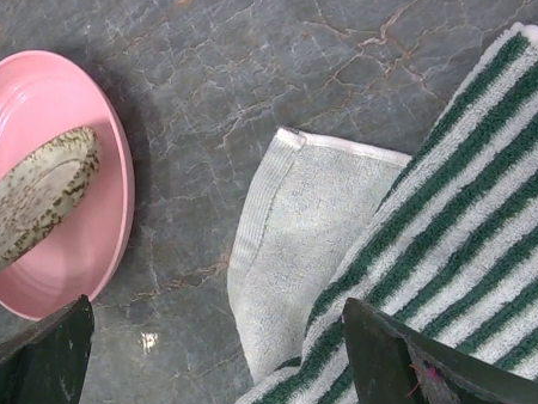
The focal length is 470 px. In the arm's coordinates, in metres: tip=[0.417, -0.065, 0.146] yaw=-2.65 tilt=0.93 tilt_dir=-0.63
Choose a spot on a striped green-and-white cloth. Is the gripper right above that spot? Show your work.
Striped green-and-white cloth: pixel (482, 251)
Where the gripper would land: (328, 274)
Offset right in the picture ≈ 0.072 m
Offset up in the picture ≈ 0.015 m
Picture right, in the arm's axes = (cos(yaw), sin(yaw)) = (cos(-2.65), sin(-2.65)) = (-0.882, -0.472)
Picture up, in the arm's axes = (-sin(yaw), cos(yaw)) = (0.472, -0.882)
Move = offset right * picture right + offset up * picture up = 0.072 * (-0.882, -0.472) + 0.015 * (0.472, -0.882) = (-0.056, -0.047) m
Goal = tip + move = (0.417, -0.065) + (-0.056, -0.047) = (0.361, -0.112) m
Length of the move = sqrt((-0.056)^2 + (-0.047)^2) = 0.073 m
Lined up (within 0.02 m)? 0.073 >= 0.02, so no
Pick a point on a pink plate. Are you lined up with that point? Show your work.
Pink plate: pixel (36, 96)
Where the gripper would land: (328, 274)
Offset right in the picture ≈ -0.233 m
Offset up in the picture ≈ 0.125 m
Picture right, in the arm's axes = (cos(yaw), sin(yaw)) = (cos(-2.65), sin(-2.65)) = (-0.882, -0.472)
Picture up, in the arm's axes = (-sin(yaw), cos(yaw)) = (0.472, -0.882)
Move = offset right * picture right + offset up * picture up = -0.233 * (-0.882, -0.472) + 0.125 * (0.472, -0.882) = (0.265, 0.000) m
Goal = tip + move = (0.417, -0.065) + (0.265, 0.000) = (0.682, -0.065) m
Length of the move = sqrt(0.265^2 + 0.000^2) = 0.265 m
Lined up (within 0.02 m)? 0.265 >= 0.02, so no
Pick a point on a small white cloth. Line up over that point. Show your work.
Small white cloth: pixel (317, 189)
Where the gripper would land: (328, 274)
Offset right in the picture ≈ -0.008 m
Offset up in the picture ≈ 0.045 m
Picture right, in the arm's axes = (cos(yaw), sin(yaw)) = (cos(-2.65), sin(-2.65)) = (-0.882, -0.472)
Picture up, in the arm's axes = (-sin(yaw), cos(yaw)) = (0.472, -0.882)
Move = offset right * picture right + offset up * picture up = -0.008 * (-0.882, -0.472) + 0.045 * (0.472, -0.882) = (0.028, -0.036) m
Goal = tip + move = (0.417, -0.065) + (0.028, -0.036) = (0.445, -0.101) m
Length of the move = sqrt(0.028^2 + (-0.036)^2) = 0.046 m
Lined up before the move (within 0.02 m)? 0.046 >= 0.02, so no
